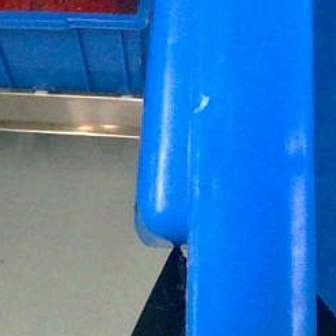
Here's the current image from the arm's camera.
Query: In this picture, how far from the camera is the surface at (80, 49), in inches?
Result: 35 inches
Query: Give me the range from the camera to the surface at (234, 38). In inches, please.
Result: 3 inches
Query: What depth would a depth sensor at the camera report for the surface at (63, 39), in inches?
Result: 34 inches
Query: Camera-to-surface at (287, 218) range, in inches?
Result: 3 inches
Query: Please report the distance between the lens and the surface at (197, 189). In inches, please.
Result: 3 inches
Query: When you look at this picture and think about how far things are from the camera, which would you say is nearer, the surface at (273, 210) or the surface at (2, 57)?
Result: The surface at (273, 210)
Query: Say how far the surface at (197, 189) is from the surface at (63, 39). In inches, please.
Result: 34 inches
